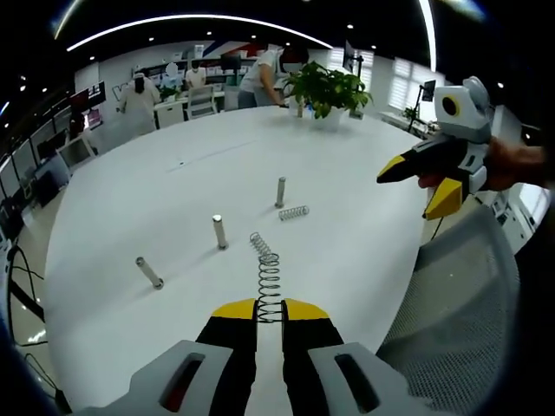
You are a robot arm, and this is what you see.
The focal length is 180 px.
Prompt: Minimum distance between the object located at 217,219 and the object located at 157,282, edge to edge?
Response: ~3.8 inches.

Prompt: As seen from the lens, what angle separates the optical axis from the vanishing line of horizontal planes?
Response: ~40°.

